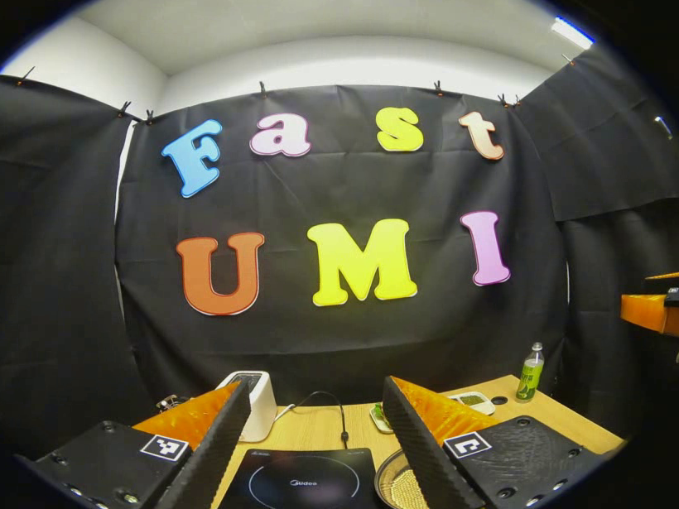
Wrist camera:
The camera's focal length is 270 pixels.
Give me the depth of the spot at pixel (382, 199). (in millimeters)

834mm.

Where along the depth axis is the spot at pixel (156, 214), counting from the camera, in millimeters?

746mm.

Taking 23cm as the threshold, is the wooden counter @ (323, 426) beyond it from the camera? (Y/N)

Y.

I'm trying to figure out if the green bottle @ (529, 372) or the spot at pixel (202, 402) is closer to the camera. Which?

The spot at pixel (202, 402).

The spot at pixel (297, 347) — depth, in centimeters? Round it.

75cm.

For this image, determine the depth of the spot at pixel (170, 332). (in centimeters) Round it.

70cm.

